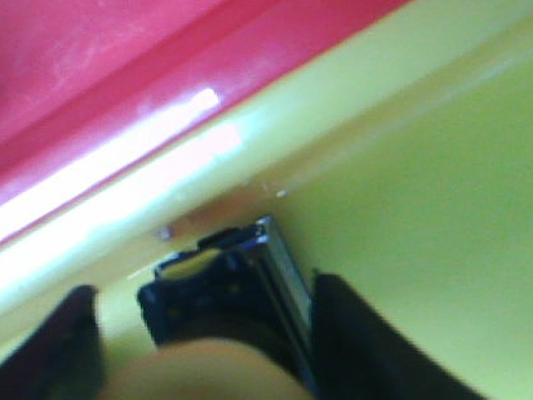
### With 10 cm more along my pointing direction, would I still be short of the red tray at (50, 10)?
No.

### Aligning with the red tray. Lateral correction? Vertical correction?
Left by 4 cm, then up by 5 cm.

